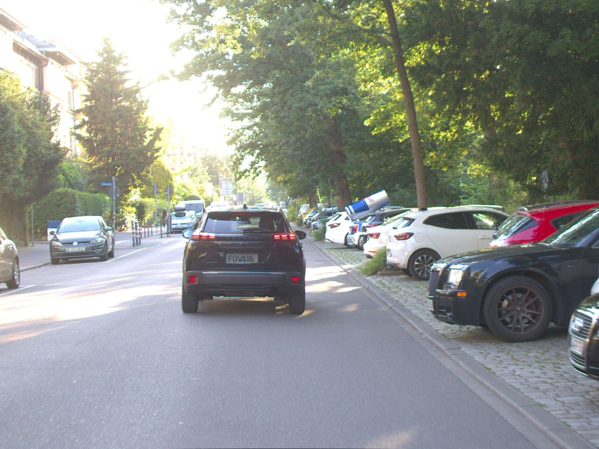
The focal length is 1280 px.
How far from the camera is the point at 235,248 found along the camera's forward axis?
17182 millimetres

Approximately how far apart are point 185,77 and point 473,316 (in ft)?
147

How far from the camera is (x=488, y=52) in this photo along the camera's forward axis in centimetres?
2776

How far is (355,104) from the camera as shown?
199 feet

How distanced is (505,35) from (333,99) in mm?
22579

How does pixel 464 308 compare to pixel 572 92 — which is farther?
pixel 572 92

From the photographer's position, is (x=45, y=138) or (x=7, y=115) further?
(x=45, y=138)

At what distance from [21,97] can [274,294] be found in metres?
36.0

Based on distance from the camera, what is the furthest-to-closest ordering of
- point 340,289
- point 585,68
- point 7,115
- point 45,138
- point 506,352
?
1. point 45,138
2. point 7,115
3. point 585,68
4. point 340,289
5. point 506,352

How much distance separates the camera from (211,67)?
184 ft

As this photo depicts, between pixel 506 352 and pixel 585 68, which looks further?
pixel 585 68

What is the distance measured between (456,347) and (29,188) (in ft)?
127

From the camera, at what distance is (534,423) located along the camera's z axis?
8.96 m

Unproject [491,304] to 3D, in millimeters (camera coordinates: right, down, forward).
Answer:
(2060, 851, 13811)

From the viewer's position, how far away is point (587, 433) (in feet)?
27.3

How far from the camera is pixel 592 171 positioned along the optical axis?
29.6 metres

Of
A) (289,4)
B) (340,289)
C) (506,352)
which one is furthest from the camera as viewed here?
(289,4)

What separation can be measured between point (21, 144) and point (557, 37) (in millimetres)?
22814

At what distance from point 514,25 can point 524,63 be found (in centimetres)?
134

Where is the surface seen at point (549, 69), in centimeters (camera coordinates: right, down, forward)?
(545, -337, 2809)

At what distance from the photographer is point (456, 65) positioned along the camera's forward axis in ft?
93.1

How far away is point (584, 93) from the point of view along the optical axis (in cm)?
2800

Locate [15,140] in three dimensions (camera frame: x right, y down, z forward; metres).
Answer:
(-9.51, -2.78, 42.73)
